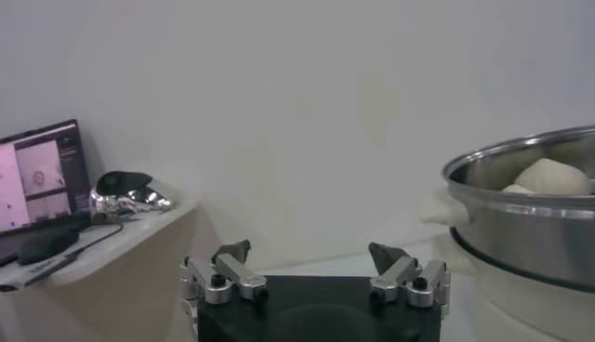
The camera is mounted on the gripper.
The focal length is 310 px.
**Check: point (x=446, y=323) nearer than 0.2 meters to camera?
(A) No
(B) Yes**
A

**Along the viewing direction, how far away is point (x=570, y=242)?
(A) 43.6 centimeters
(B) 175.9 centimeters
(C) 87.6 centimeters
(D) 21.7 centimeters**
D

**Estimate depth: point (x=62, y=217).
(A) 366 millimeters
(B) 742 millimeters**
B

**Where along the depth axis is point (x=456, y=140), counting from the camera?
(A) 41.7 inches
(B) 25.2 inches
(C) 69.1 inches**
B

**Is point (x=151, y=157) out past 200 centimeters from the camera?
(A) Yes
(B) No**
B

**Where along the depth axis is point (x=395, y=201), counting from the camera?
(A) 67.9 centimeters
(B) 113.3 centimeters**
A

